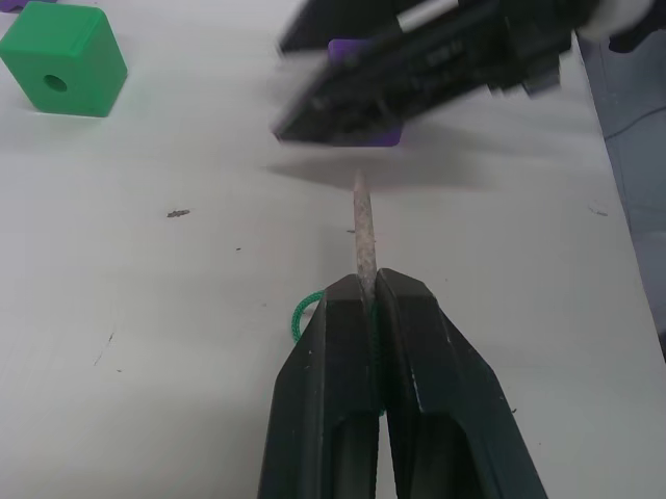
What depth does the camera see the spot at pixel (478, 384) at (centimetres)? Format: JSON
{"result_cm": 6.3}
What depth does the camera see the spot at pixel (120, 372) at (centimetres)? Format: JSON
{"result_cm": 11.4}
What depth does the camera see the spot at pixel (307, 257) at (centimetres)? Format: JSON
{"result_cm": 13.7}
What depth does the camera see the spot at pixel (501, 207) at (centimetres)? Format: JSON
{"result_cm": 15.6}
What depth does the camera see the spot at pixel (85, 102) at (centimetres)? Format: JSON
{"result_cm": 15.9}
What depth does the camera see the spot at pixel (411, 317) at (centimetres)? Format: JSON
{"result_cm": 7.4}
